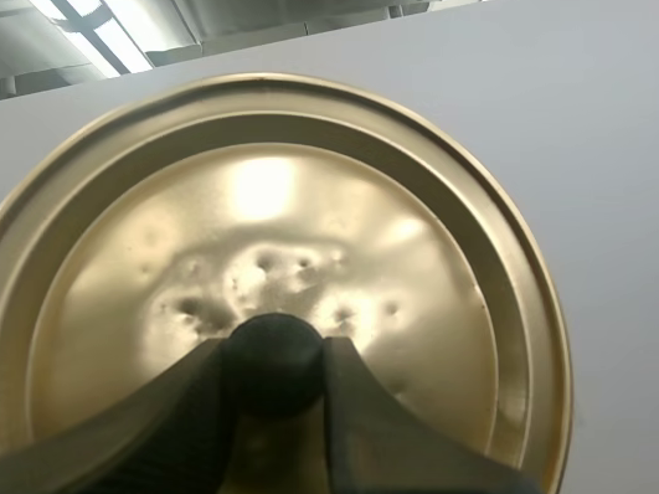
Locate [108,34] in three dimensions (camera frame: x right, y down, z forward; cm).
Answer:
(-91.3, -88.0, 196.2)

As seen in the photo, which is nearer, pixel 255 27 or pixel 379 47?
pixel 379 47

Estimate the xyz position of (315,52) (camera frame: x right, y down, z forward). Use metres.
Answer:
(-0.013, -0.180, 0.443)

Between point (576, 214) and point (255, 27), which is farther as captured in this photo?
point (255, 27)

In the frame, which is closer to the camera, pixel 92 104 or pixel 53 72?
pixel 92 104

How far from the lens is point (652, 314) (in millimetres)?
397

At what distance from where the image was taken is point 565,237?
40.0 cm

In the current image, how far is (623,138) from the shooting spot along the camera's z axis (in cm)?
41.1

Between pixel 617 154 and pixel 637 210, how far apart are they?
0.165 feet

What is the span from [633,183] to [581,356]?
0.153 m

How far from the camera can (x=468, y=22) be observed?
441mm

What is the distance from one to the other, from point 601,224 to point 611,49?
16.4cm

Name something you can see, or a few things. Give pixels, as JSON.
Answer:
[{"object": "lid", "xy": [297, 226]}]

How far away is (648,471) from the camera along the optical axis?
1.305 ft

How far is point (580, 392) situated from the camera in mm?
393

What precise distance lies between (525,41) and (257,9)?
5.638 feet

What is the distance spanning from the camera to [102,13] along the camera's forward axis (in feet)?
5.981

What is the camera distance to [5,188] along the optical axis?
1.441 feet
